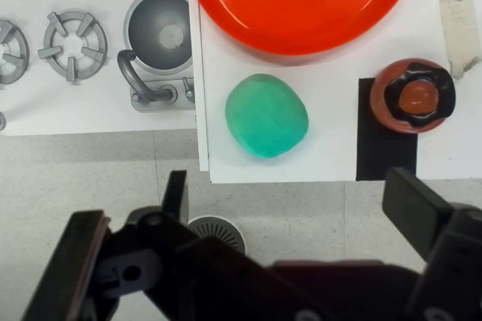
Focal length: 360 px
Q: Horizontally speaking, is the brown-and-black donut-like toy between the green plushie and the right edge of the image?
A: yes
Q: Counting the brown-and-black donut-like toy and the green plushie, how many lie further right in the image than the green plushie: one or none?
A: one
